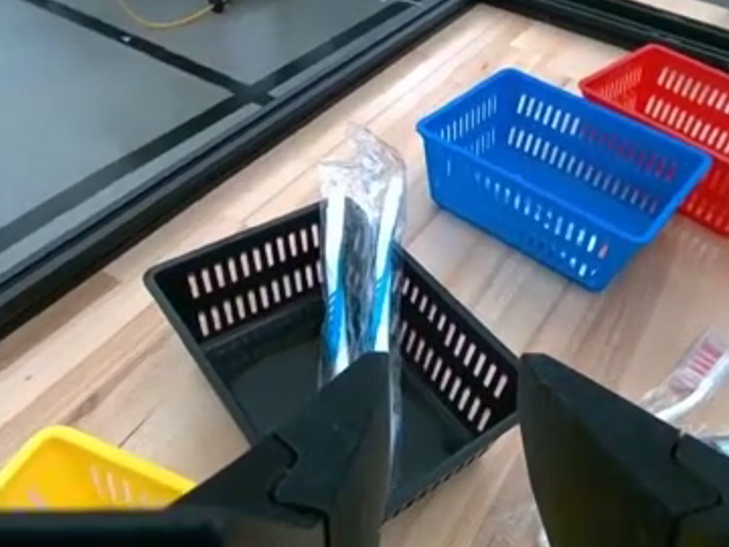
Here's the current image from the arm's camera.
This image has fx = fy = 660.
So how far away from us is the spot at pixel column 177, row 88 in this picture? Answer: 218.6 centimetres
Which is further off, the spot at pixel column 517, row 159 or the spot at pixel column 312, row 3? Answer: the spot at pixel column 312, row 3
Find the depth of the spot at pixel column 590, row 96. Answer: 44.7 centimetres
camera distance: the spot at pixel column 367, row 489 less than the spot at pixel column 322, row 45? Yes or no? Answer: yes
Compute the depth of the spot at pixel column 63, row 466 in camera coordinates. Answer: 24.3 centimetres
Let me check the distance from the spot at pixel column 590, row 96 to the spot at pixel column 367, row 489. Answer: 42.6 centimetres
Measure how far the spot at pixel column 177, row 88 and the spot at pixel column 312, row 3 are from each other. Answer: 84.8 centimetres
